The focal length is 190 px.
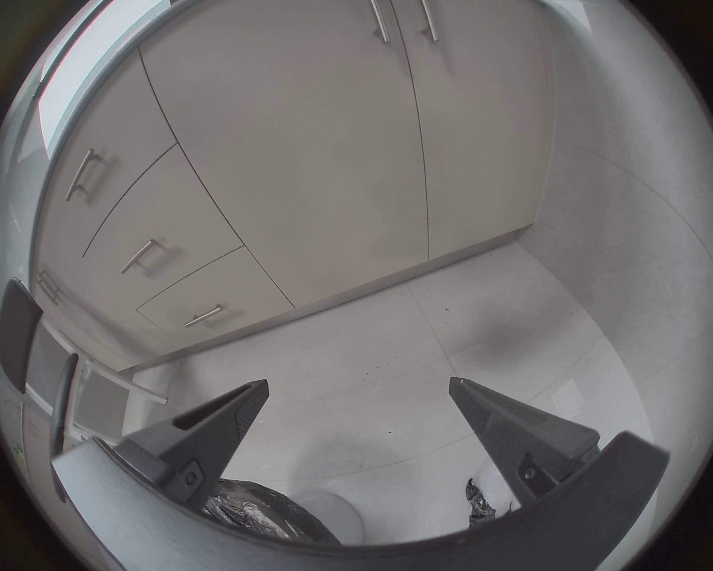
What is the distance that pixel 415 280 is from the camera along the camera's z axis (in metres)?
0.608

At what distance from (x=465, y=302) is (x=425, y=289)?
12.7 centimetres

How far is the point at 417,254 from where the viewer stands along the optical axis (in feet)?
1.537

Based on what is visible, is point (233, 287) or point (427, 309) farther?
point (427, 309)

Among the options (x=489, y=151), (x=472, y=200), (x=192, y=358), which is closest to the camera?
(x=489, y=151)

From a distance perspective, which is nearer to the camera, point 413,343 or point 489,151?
point 489,151

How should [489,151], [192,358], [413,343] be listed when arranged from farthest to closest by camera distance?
[192,358]
[413,343]
[489,151]

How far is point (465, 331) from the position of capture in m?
0.455

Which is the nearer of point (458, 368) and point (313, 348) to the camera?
point (458, 368)

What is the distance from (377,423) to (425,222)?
18.21 inches

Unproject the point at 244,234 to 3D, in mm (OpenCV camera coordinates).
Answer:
(-214, -100, 331)

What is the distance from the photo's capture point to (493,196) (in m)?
0.386

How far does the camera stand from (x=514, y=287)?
19.18 inches

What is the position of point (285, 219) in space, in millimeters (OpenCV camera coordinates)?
(-130, -124, 333)

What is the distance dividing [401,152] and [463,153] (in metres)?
0.137

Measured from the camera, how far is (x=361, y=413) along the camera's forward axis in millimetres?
395

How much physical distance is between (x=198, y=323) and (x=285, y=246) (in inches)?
15.10

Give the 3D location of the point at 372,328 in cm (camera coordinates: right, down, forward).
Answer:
(4.6, 12.0, 53.6)

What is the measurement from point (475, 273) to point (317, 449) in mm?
666

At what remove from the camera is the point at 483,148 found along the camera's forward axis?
299mm

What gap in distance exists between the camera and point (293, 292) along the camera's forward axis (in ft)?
1.526

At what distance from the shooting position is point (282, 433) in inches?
15.53

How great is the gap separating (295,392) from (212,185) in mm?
505
